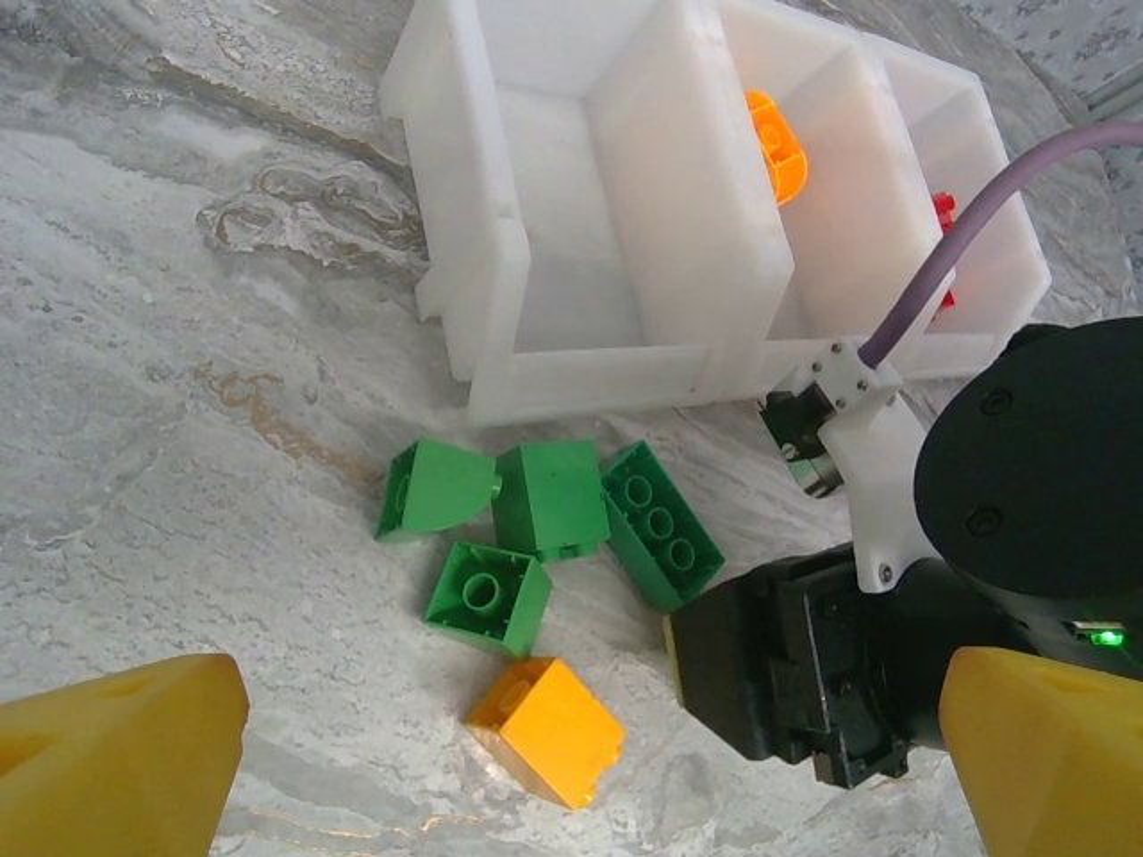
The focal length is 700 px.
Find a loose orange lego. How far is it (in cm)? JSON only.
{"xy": [545, 731], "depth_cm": 23.0}
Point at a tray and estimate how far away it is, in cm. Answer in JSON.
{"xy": [590, 197], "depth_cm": 34.1}
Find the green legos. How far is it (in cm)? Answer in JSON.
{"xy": [549, 495], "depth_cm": 25.2}
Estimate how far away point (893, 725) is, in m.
0.205
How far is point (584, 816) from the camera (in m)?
0.261
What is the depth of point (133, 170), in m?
0.238
